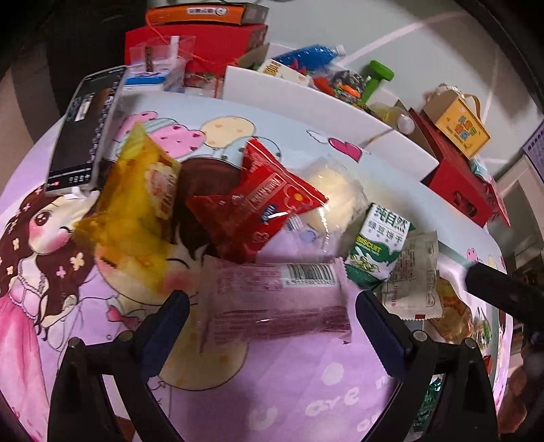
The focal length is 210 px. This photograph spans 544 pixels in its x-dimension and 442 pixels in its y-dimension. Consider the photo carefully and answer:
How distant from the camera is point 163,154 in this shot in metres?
0.127

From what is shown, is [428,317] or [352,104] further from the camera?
[352,104]

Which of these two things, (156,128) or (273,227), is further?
(156,128)

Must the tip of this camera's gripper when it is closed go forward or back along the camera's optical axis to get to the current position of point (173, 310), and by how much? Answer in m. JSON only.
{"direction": "back", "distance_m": 0.046}

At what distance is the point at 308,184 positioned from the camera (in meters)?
0.146

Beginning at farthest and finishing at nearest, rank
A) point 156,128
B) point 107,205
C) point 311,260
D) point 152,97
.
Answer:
point 152,97 > point 156,128 > point 311,260 > point 107,205

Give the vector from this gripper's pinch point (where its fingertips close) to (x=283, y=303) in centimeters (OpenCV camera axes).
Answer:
(0.7, 0.3, -2.2)

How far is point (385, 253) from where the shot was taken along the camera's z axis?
0.496ft

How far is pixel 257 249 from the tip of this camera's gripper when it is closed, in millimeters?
28

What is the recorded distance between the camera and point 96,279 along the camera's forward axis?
10.8 centimetres

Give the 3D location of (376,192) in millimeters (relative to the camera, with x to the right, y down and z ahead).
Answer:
(130, -50, 230)

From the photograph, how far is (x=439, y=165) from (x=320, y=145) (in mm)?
308

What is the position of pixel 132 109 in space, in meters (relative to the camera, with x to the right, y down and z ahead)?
(-0.186, -0.167, 0.197)

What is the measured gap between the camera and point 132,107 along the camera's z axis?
0.199 metres

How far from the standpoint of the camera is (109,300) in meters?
0.107

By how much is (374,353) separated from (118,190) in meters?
0.226

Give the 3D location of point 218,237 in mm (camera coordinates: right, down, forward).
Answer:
(-37, 3, 143)

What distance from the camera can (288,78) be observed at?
32.3 cm

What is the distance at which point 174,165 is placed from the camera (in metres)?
0.136

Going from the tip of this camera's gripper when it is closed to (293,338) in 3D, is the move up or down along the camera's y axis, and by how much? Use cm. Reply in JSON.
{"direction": "down", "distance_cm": 3.9}

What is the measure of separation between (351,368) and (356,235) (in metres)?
0.113

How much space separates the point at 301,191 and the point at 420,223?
211mm

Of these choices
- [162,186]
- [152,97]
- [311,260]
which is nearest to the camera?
[162,186]

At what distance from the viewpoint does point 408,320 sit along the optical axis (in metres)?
0.155

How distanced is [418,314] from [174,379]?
19.1 cm

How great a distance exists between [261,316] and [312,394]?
3.28 inches

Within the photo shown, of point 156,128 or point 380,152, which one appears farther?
point 380,152
